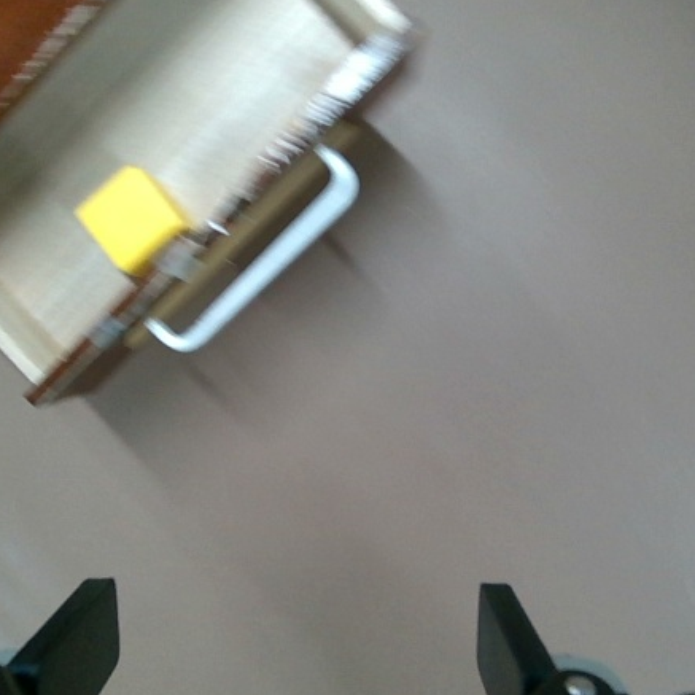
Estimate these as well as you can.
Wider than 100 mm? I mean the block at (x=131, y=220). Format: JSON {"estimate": false}
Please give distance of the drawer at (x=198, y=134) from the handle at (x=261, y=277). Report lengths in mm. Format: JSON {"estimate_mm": 119}
